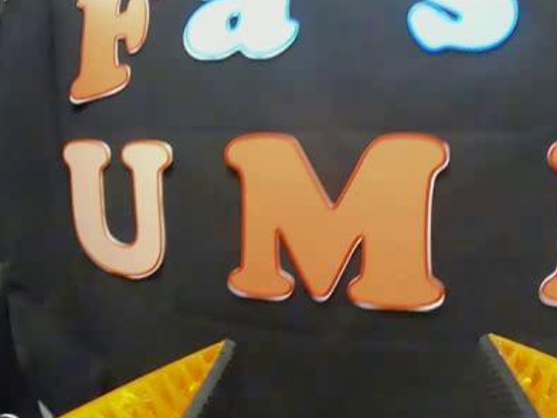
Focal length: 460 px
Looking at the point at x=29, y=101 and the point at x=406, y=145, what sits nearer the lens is the point at x=406, y=145.
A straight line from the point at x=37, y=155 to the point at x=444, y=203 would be 33.3 inches long.
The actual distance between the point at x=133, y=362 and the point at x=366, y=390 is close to 18.6 inches.
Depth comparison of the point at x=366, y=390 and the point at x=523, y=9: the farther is the point at x=366, y=390.
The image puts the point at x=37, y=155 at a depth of 37.0 inches.
